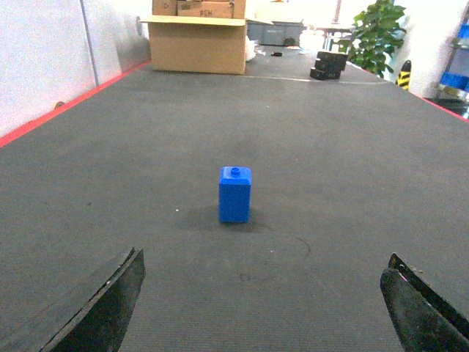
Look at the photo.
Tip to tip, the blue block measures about 0.084 m.
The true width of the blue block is 0.045 m.
